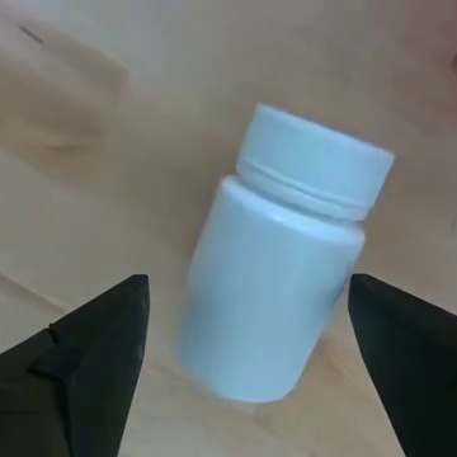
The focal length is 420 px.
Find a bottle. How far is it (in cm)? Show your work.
Pixel: (279, 245)
Endpoints: (223, 396), (324, 127)
Span in pixels = √((324 - 223)² + (396 - 127)²) = 287 px
True span ≈ 6.9 cm
Depth = focal length × true span / span in pixels = 420 × 6.9 / 287 = 10.1 cm
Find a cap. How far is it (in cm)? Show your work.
Pixel: (316, 166)
Endpoints: (243, 141), (379, 191)
Span in pixels = √((379 - 243)² + (191 - 141)²) = 145 px
True span ≈ 3.3 cm
Depth = focal length × true span / span in pixels = 420 × 3.3 / 145 = 9.6 cm
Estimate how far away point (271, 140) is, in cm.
9.2
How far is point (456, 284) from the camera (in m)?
0.13
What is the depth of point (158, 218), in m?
0.14
